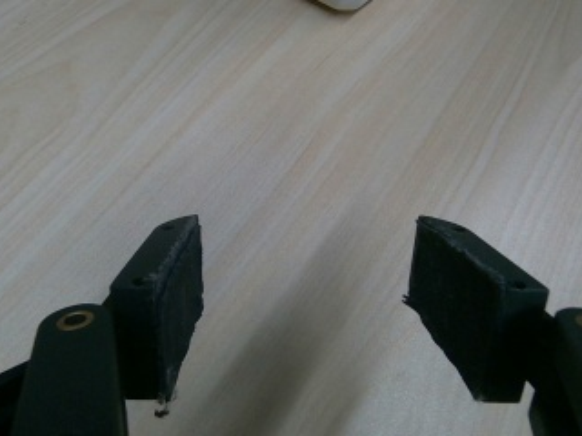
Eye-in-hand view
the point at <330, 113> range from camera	17.3 centimetres
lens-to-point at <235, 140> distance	16.3 centimetres
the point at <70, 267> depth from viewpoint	13.7 centimetres
